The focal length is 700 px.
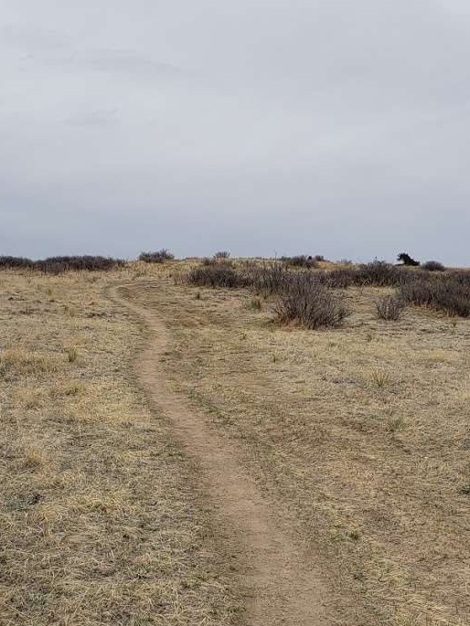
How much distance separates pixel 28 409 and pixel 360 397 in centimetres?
500

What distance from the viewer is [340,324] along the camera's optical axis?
60.8 feet

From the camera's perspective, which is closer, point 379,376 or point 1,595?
point 1,595

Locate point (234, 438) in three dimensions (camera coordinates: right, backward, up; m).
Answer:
(-0.01, -8.94, -1.64)

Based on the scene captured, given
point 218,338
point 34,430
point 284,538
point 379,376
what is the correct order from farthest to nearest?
1. point 218,338
2. point 379,376
3. point 34,430
4. point 284,538

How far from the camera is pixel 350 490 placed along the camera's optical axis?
7117 mm

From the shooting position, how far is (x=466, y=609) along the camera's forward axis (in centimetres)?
482

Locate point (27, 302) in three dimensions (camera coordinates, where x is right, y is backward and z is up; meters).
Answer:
(-6.42, -21.82, 0.25)

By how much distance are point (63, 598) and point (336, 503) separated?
9.92ft

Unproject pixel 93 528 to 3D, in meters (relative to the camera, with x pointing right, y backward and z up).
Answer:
(-1.24, -5.89, -1.89)

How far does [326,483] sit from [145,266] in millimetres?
29343

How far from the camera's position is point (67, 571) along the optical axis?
509 centimetres

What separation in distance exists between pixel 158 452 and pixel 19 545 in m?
2.84

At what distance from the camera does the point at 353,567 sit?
5408 millimetres

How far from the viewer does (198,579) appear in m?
5.13

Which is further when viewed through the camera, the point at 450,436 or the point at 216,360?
the point at 216,360

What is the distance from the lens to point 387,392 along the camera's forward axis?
36.4 ft

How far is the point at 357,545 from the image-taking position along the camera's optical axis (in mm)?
5811

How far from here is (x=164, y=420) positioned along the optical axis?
9687 millimetres

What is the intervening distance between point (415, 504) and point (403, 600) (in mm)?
1959

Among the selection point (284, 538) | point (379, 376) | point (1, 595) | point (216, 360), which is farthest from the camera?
point (216, 360)

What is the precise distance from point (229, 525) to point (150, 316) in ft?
47.0

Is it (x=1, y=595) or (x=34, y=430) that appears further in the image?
(x=34, y=430)
